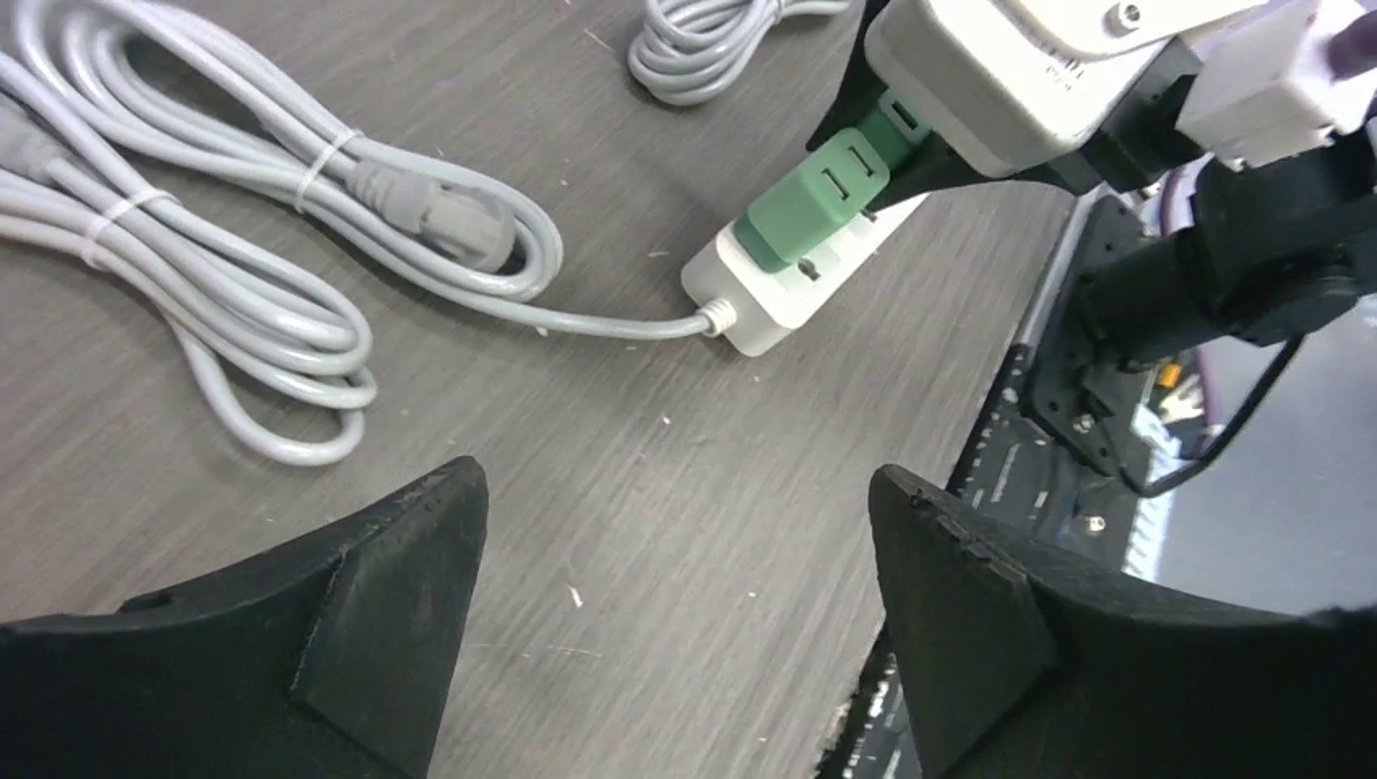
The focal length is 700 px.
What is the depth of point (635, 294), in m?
0.301
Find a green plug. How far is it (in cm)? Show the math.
Position in the image: (828, 187)
Endpoints: (750, 254), (876, 149)
Apparent span = sqrt((876 - 750)^2 + (254 - 149)^2) = 164 px
Physical span: about 5.8 cm
Depth = focal length * physical span / apparent span = 700 * 5.8 / 164 = 24.8 cm
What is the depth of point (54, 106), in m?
0.207
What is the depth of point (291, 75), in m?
0.267
